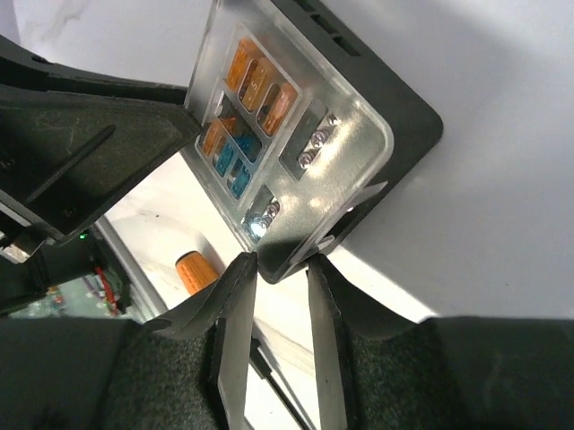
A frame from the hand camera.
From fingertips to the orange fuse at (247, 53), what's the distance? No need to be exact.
80 millimetres
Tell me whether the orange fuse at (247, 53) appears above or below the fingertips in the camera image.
above
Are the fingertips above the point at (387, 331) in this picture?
yes
